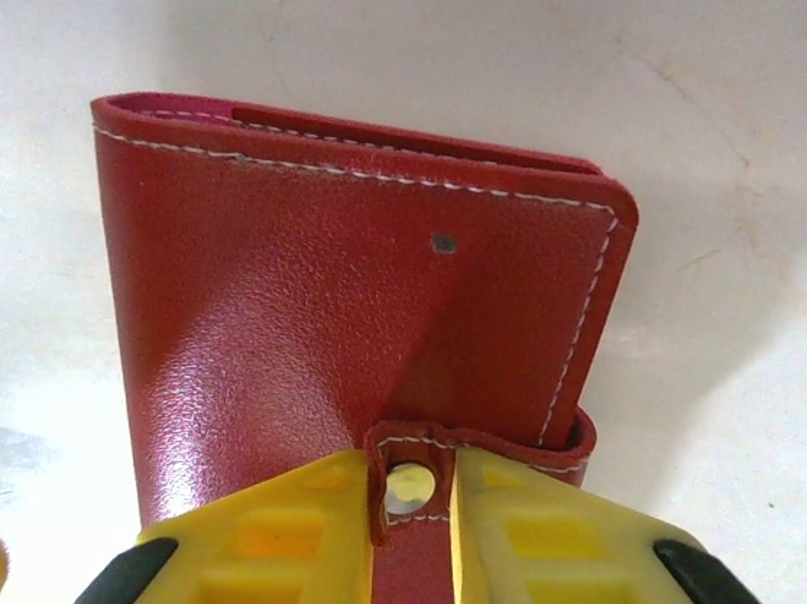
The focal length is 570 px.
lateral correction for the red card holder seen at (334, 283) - Left: 0.01m.
